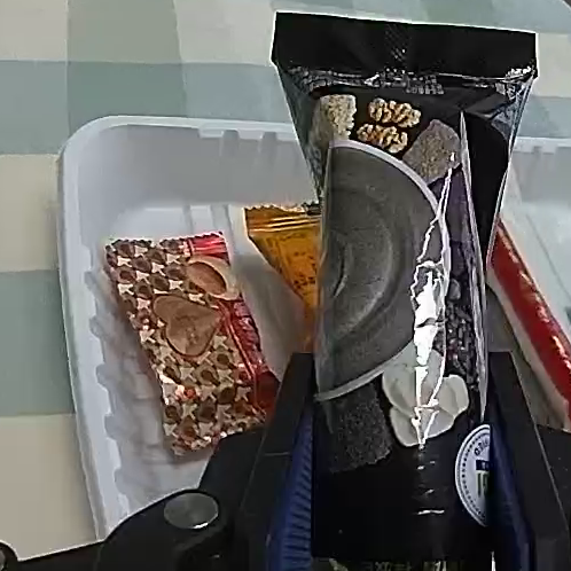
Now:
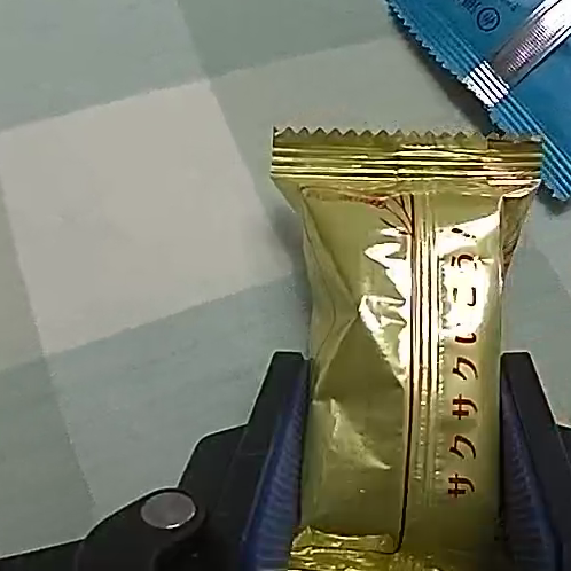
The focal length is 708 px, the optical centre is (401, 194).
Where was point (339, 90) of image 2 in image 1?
out of view
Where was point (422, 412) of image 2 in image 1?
out of view
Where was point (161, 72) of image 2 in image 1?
out of view
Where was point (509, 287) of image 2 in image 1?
out of view
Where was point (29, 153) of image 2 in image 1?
out of view
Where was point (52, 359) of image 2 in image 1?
out of view
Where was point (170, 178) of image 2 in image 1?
out of view
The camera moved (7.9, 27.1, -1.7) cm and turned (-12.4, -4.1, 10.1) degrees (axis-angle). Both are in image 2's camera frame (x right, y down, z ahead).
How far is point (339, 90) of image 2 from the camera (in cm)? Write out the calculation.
In image 1: out of view, so can't triangulate
Depth ≈ 18.9 cm
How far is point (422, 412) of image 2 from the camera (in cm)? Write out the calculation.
In image 1: out of view, so can't triangulate
Depth ≈ 10.9 cm
